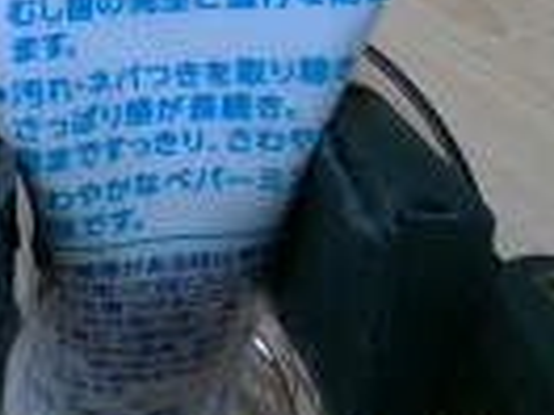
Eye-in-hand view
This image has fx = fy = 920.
white toothpaste tube (x, y): (169, 2)
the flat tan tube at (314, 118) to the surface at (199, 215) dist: flat tan tube not found
